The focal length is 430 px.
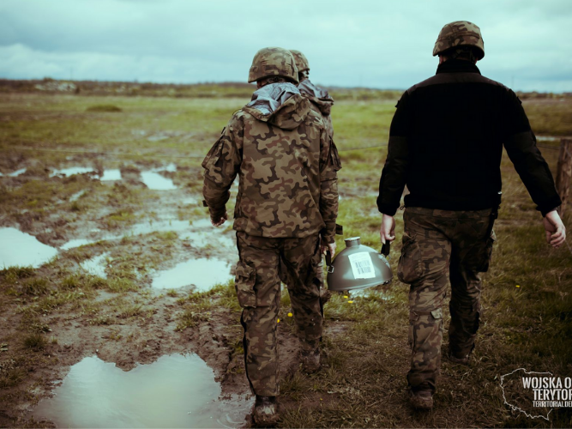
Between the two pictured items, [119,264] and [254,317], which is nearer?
[254,317]

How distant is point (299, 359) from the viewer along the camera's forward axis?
3.73 meters

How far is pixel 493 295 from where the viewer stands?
479 centimetres

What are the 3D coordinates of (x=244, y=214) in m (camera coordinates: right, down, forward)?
(-0.29, 0.00, 2.93)

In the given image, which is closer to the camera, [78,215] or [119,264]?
[119,264]

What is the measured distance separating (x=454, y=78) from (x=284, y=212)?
142 centimetres

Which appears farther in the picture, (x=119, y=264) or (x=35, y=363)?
(x=119, y=264)

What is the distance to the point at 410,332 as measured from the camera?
2952mm

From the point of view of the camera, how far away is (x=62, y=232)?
22.7 feet

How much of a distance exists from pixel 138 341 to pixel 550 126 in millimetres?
24268

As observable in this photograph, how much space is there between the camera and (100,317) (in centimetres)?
436

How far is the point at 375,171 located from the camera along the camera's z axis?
12.2m

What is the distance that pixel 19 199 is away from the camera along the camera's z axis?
342 inches

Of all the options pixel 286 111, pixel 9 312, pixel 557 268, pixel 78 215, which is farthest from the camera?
pixel 78 215

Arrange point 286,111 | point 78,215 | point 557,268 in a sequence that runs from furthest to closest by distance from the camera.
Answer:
1. point 78,215
2. point 557,268
3. point 286,111

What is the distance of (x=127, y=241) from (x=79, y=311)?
84.9 inches

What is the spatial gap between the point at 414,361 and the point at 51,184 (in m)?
9.64

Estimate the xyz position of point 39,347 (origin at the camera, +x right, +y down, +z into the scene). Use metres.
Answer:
(-2.24, 1.21, 3.80)

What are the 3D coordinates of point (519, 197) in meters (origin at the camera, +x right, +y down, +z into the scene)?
(4.91, -0.35, 9.15)

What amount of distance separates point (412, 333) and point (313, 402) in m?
0.92

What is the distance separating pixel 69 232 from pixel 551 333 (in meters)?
6.73

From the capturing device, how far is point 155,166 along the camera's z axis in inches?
488

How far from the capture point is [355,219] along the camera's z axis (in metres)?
7.75
